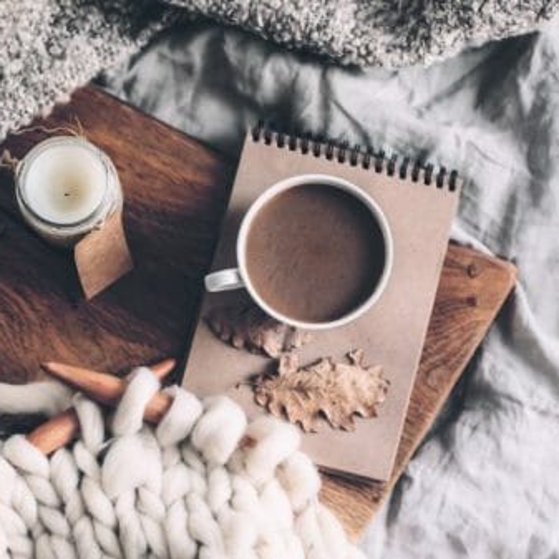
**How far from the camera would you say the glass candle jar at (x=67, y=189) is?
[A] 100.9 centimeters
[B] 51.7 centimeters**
A

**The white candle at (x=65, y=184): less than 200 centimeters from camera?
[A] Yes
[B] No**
A

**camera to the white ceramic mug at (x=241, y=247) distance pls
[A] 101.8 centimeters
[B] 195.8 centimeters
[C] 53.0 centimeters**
A

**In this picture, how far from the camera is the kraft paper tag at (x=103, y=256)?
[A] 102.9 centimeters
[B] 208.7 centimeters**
A

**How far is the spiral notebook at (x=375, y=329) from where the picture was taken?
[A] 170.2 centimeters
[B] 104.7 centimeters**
B

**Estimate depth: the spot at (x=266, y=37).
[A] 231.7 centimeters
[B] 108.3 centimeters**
B

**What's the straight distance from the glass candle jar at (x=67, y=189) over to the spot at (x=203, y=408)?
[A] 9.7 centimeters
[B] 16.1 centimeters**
B

